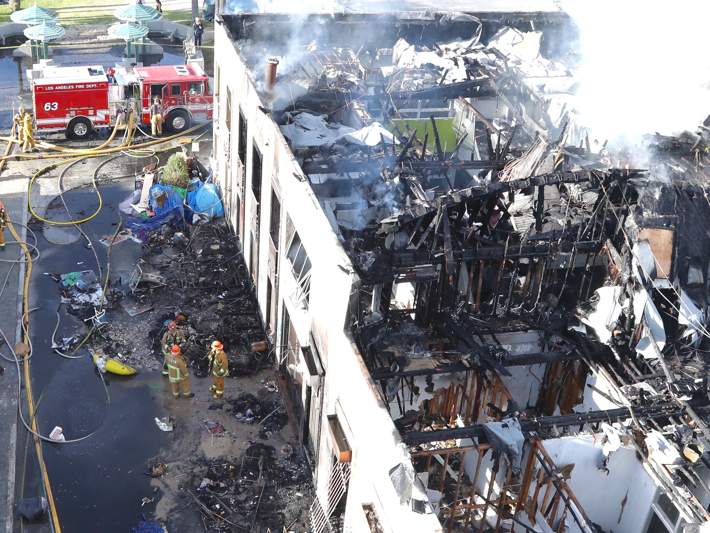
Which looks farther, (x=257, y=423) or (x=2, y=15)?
(x=2, y=15)

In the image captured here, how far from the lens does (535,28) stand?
26712mm

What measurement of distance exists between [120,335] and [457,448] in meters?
11.0

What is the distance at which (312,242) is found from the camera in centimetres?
1535

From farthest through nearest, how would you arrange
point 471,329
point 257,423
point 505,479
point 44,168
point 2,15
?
point 2,15, point 44,168, point 257,423, point 471,329, point 505,479

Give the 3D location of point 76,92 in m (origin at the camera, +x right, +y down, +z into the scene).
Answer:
(-9.84, -6.14, 29.99)

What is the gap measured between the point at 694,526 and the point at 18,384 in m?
13.9

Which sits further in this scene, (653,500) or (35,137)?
(35,137)

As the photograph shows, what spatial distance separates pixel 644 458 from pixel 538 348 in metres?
2.96

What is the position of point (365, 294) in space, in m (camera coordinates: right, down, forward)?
(0.17, 0.49, 15.34)

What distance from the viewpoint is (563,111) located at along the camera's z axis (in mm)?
21198

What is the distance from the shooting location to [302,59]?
2453 cm

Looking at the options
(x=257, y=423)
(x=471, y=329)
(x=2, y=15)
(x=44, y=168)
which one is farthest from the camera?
(x=2, y=15)

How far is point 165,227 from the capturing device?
82.0 ft

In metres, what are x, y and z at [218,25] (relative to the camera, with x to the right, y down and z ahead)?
(-3.95, -6.91, 24.83)

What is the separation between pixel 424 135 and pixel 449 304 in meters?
7.53

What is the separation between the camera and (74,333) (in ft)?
67.9

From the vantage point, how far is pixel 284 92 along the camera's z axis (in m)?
21.8

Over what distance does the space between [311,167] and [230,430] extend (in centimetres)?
578

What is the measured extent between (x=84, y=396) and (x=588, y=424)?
11.0 metres

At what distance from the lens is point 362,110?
70.1 ft

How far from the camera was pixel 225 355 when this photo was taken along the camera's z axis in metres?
19.4

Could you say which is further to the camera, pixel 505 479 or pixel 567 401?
pixel 567 401
